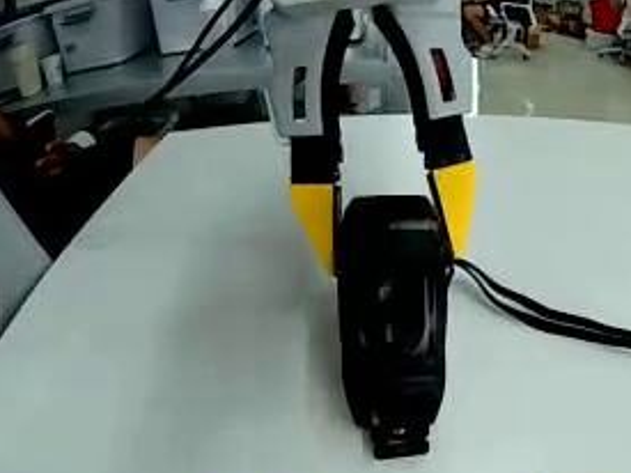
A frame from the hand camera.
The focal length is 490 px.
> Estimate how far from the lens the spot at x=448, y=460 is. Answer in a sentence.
It's 18.2 cm away.
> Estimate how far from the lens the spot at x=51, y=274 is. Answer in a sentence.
The camera is 34.2 cm from the spot at x=51, y=274.
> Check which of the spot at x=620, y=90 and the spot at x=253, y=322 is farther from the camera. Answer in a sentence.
The spot at x=620, y=90 is the farther one.
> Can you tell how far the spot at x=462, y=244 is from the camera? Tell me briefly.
Depth: 22.1 cm.
